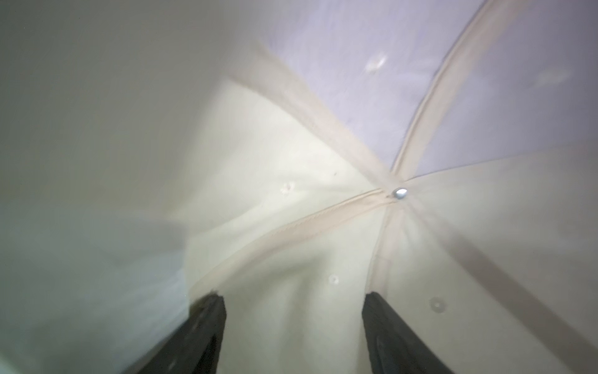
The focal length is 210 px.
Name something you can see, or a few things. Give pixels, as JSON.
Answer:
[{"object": "metal button", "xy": [400, 194]}]

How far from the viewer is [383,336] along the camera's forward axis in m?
0.075

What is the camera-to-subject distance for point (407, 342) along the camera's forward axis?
0.065 m

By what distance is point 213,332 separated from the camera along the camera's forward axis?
0.084 m

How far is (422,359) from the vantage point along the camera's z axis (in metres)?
0.059

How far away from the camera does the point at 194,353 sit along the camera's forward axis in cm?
6.9

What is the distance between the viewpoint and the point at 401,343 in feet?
0.214

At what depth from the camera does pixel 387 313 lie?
78mm
